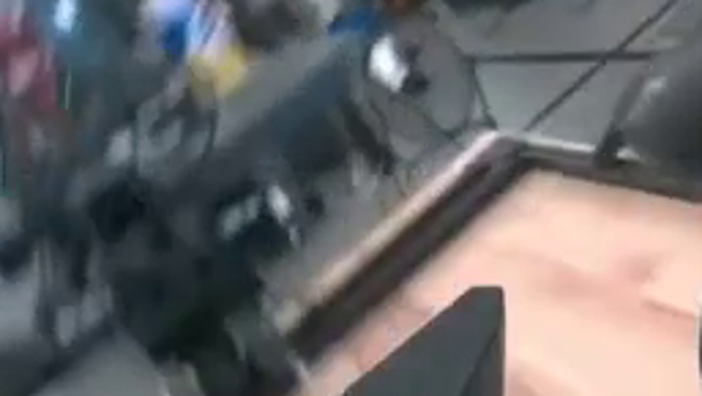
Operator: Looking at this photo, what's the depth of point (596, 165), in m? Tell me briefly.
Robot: The depth of point (596, 165) is 0.793 m.
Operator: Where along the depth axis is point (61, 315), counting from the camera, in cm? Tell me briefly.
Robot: The camera sees point (61, 315) at a depth of 67.3 cm.
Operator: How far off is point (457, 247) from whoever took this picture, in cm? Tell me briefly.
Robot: In this image, the depth of point (457, 247) is roughly 88.9 cm.
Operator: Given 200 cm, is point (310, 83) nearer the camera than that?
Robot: Yes.
